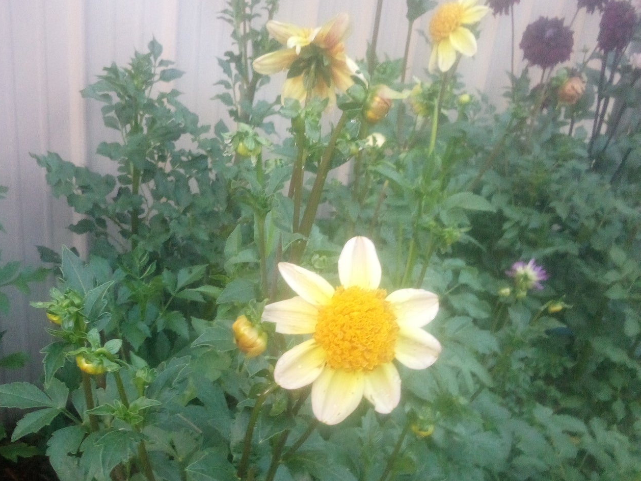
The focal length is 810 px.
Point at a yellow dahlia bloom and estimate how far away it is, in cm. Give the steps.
Location: (351, 335)
Edges: (332, 423), (371, 241)
Apparent size = √((371 − 332)² + (423 − 241)²) = 186 px
Physical size ≈ 12.7 cm
Depth = focal length × physical size ÷ apparent size = 810 × 12.7 ÷ 186 = 55.3 cm
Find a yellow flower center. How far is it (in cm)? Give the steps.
Location: (357, 329)
Edges: (352, 369), (362, 287)
Apparent size = √((362 − 352)² + (369 − 287)²) = 83 px
Physical size ≈ 5.5 cm
Depth = focal length × physical size ÷ apparent size = 810 × 5.5 ÷ 83 = 53.7 cm
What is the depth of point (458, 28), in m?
0.91
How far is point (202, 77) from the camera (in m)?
1.22
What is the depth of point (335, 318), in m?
0.55
